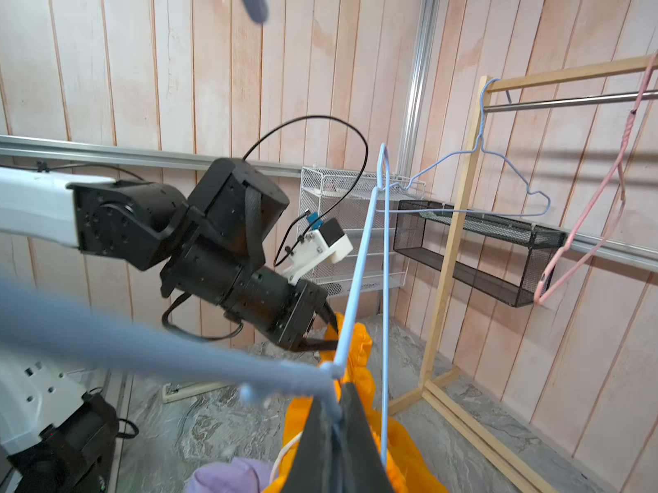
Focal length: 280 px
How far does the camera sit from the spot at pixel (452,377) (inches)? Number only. 26.3
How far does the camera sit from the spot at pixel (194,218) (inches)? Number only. 9.7
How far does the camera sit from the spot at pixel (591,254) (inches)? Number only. 19.7
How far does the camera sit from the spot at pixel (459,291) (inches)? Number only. 29.4
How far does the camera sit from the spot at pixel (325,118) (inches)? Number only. 27.2
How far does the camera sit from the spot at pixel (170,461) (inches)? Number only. 17.7
